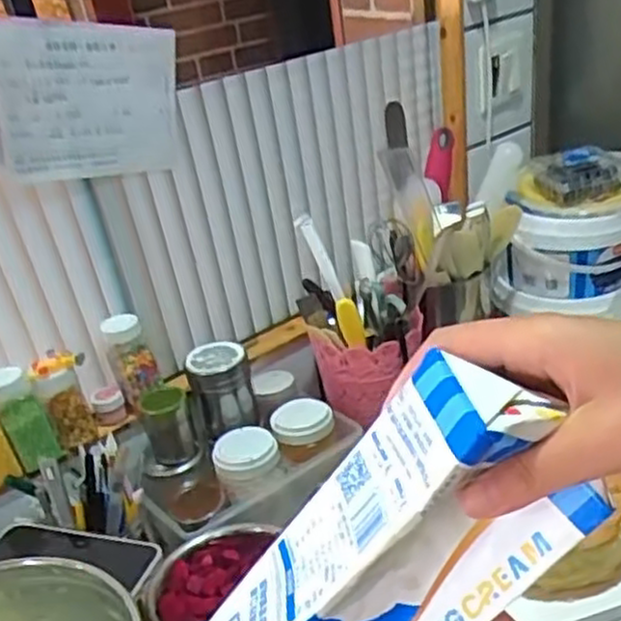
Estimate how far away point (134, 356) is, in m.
0.806
